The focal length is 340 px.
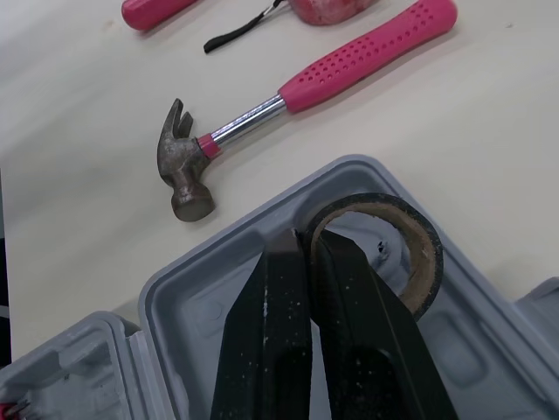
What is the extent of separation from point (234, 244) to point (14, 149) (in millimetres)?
225

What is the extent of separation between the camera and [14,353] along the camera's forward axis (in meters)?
0.177

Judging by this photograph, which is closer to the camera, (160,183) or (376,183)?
(376,183)

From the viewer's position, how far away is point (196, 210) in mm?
171

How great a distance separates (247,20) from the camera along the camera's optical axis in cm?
23.5

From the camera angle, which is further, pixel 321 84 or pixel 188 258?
pixel 321 84

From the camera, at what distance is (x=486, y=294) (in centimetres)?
10.7

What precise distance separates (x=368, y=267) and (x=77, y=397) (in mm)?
150

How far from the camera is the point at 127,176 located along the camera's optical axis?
20.7 centimetres

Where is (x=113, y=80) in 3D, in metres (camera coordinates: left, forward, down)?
(0.127, 0.257, -0.100)

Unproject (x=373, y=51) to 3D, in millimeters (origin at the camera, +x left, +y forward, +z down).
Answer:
(-47, 172, -82)

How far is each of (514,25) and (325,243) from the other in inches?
6.75

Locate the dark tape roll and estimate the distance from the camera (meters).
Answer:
(420, 254), 0.097 meters

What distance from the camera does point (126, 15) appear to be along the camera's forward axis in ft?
0.841

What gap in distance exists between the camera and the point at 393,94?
174mm

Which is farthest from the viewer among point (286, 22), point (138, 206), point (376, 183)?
point (286, 22)

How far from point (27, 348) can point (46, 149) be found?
0.464ft

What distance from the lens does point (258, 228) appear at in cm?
14.7
